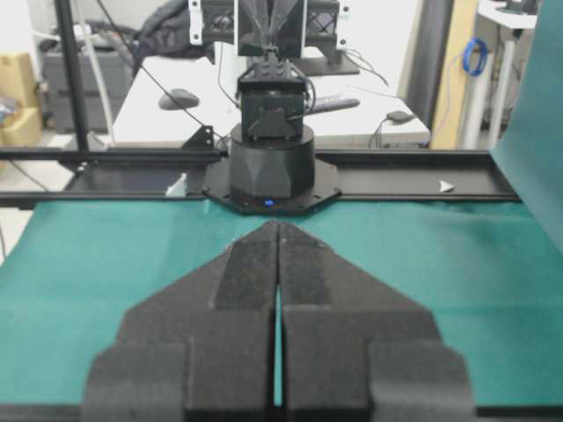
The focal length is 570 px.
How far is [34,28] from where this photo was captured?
3320 millimetres

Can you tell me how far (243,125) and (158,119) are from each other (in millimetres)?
417

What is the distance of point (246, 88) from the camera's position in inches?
28.83

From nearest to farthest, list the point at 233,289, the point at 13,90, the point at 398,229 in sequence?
1. the point at 233,289
2. the point at 398,229
3. the point at 13,90

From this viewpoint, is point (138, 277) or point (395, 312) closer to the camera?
point (395, 312)

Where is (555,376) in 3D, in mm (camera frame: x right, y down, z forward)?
(256, 145, 527)

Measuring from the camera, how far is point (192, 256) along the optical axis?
0.689 meters

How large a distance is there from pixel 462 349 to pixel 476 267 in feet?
0.501

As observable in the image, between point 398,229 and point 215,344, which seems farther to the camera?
point 398,229

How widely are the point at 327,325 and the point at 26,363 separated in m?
0.511

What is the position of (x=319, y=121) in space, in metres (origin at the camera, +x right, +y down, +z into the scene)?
(0.083, -0.195, 1.141)

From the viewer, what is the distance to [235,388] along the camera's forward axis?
7.9 centimetres

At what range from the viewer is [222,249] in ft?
2.303

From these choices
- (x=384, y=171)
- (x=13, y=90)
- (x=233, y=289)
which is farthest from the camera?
(x=13, y=90)

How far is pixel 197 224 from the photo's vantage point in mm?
753

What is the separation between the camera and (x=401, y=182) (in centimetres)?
88.3

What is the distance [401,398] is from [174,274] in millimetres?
591

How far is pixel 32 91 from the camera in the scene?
337.7 centimetres

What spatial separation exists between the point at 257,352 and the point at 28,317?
563 mm

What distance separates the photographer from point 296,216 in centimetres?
77.4

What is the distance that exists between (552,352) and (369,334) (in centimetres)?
54.3

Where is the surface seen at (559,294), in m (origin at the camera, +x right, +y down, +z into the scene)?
(0.313, 0.084, 0.636)
